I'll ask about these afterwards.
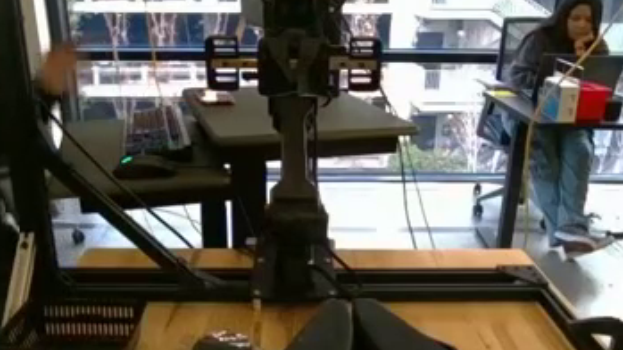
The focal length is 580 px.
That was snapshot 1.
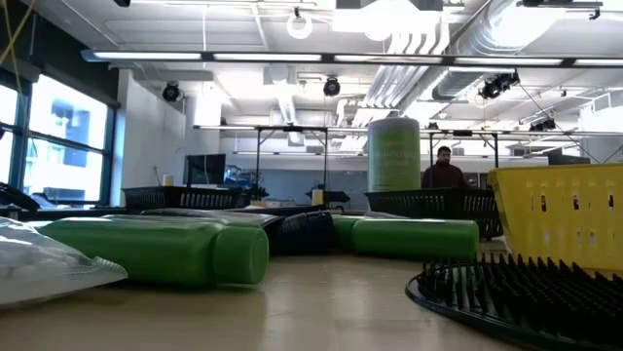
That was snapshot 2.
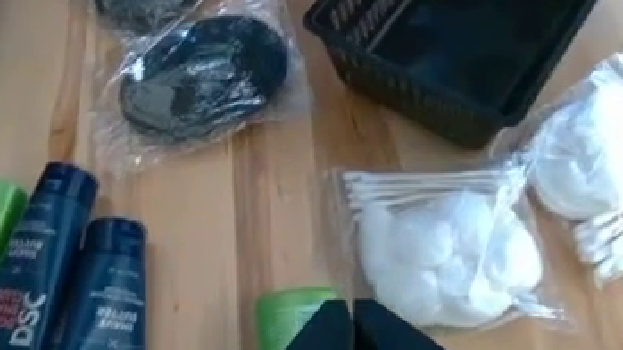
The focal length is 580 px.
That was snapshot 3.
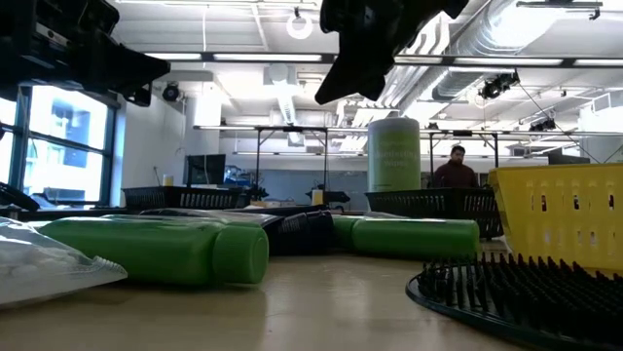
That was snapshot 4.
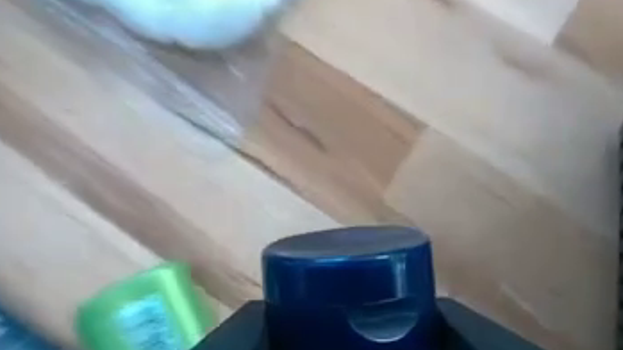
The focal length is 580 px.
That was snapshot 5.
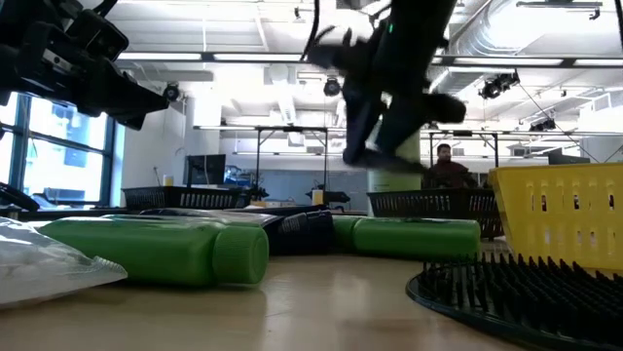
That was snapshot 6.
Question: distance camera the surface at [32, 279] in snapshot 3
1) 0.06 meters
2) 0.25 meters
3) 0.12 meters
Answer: 2

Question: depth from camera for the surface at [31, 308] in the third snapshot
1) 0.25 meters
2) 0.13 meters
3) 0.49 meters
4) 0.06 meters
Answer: 1

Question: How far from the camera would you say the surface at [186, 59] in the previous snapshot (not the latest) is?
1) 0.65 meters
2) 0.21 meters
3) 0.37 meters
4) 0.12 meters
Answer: 2

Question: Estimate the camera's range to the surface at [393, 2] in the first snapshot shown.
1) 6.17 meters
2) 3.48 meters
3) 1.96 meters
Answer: 2

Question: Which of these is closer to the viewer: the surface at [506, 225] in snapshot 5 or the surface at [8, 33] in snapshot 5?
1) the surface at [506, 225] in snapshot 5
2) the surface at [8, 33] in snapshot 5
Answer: 1

